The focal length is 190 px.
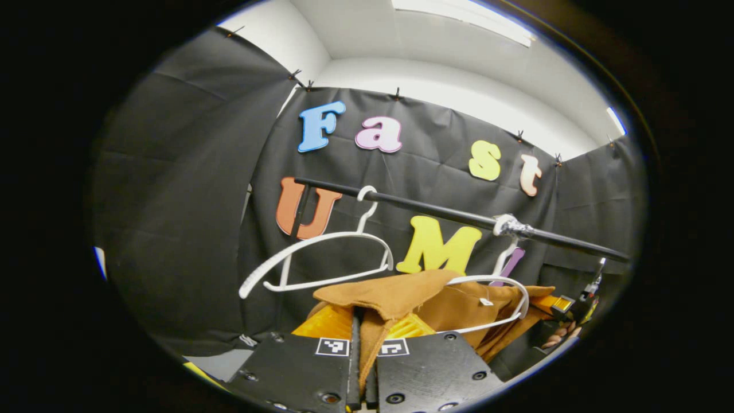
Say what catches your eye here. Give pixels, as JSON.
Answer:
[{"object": "white hanger", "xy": [522, 289]}]

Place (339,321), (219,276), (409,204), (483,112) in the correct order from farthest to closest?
(483,112)
(219,276)
(409,204)
(339,321)

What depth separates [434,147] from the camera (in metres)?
0.695

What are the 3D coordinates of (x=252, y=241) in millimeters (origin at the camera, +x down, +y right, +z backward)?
(163, -505, -681)

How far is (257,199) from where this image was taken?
2.236ft

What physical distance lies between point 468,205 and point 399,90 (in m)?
0.712

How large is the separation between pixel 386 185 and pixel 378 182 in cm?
3.1

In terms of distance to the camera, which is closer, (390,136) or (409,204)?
(409,204)

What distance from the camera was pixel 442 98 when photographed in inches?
28.37

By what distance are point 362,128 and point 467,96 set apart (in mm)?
661

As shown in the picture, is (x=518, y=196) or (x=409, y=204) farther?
(x=518, y=196)

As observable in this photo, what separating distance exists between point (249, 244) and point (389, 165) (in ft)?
2.372

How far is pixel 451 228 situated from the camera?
64.3 cm

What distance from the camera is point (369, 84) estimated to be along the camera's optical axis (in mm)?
770

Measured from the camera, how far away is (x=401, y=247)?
0.655 metres

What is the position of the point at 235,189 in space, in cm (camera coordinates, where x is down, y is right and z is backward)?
(-8.9, -53.4, -59.7)

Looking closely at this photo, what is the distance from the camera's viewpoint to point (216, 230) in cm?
53.0

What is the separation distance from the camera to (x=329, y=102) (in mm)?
741
